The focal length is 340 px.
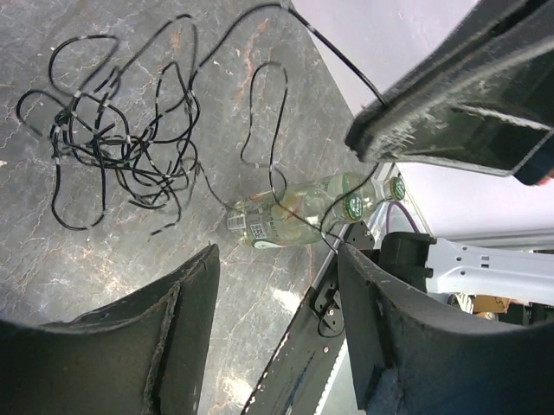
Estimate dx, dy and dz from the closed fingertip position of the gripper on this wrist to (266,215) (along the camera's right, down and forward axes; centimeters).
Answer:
(-1.5, -1.2, 20.7)

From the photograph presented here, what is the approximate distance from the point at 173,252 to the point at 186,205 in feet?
0.180

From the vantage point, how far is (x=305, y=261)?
50.6 cm

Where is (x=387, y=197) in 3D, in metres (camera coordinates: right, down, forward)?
(0.121, -0.012, 0.390)

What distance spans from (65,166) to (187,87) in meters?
0.168

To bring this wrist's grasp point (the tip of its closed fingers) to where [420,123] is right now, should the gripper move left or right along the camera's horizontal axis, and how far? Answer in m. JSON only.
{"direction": "right", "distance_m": 0.049}

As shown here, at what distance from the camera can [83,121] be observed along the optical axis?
31.6cm

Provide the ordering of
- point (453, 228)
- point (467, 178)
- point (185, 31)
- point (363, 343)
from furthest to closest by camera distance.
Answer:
point (453, 228)
point (467, 178)
point (185, 31)
point (363, 343)

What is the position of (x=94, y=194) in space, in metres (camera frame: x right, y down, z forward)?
(-0.175, -0.013, 0.315)

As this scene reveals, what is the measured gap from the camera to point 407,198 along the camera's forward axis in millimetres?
762

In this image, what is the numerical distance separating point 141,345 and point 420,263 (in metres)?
0.435

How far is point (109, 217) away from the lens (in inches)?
12.64

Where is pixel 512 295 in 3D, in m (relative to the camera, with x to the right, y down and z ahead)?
(0.273, 0.103, 0.398)

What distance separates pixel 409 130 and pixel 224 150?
338 mm

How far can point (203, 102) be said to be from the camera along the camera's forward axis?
1.362 feet

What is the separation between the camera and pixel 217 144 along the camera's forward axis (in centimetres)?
42.2

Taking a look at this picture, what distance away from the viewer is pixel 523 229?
28.10 inches

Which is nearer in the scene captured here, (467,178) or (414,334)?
(414,334)

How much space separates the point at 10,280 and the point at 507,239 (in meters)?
0.847

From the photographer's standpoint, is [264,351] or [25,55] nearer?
[25,55]

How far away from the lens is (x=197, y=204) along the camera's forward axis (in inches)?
15.36

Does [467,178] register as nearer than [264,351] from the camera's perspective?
No

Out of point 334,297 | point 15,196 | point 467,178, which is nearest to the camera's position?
point 15,196

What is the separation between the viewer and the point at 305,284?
0.501 metres

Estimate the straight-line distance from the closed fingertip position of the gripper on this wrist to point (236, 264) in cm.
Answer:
27.9

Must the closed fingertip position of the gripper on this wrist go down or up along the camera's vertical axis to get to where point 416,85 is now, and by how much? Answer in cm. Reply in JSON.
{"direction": "up", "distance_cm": 6.1}

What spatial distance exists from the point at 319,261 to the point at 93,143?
34.9 cm
